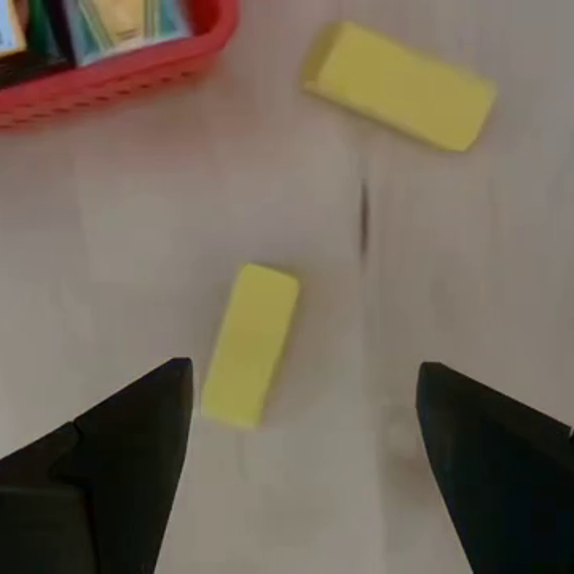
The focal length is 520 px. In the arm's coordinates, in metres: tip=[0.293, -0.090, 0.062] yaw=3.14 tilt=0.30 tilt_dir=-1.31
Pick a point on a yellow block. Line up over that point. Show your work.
Yellow block: at (251, 345)
Spot straight below the gripper: (301, 334)
Gap right in the image ≈ -0.018 m
Gap up in the image ≈ -0.003 m
Image right, in the arm's axes = (cos(yaw), sin(yaw)) = (cos(3.14), sin(3.14)) = (-1.000, 0.002)
Image up, in the arm's axes = (-sin(yaw), cos(yaw)) = (-0.002, -1.000)
Move = gap right × image right + gap up × image up = -0.018 × (-1.000, 0.002) + (-0.003) × (-0.002, -1.000) = (0.018, 0.003) m
New position = tip + move = (0.293, -0.090) + (0.018, 0.003) = (0.311, -0.087) m
Distance to move = √(0.018² + 0.003²) = 0.018 m
Already lined up (within 0.02 m)? 0.018 < 0.02, so yes
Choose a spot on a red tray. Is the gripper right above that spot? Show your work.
Red tray: at (11, 72)
Spot straight below the gripper: (301, 334)
Gap right in the image ≈ -0.094 m
Gap up in the image ≈ 0.088 m
Image right, in the arm's axes = (cos(yaw), sin(yaw)) = (cos(3.14), sin(3.14)) = (-1.000, 0.002)
Image up, in the arm's axes = (-sin(yaw), cos(yaw)) = (-0.002, -1.000)
Move = gap right × image right + gap up × image up = -0.094 × (-1.000, 0.002) + 0.088 × (-0.002, -1.000) = (0.094, -0.088) m
New position = tip + move = (0.293, -0.090) + (0.094, -0.088) = (0.387, -0.178) m
Distance to move = √(0.094² + (-0.088)²) = 0.129 m
Lined up (within 0.02 m)? 0.129 ≥ 0.02, so no
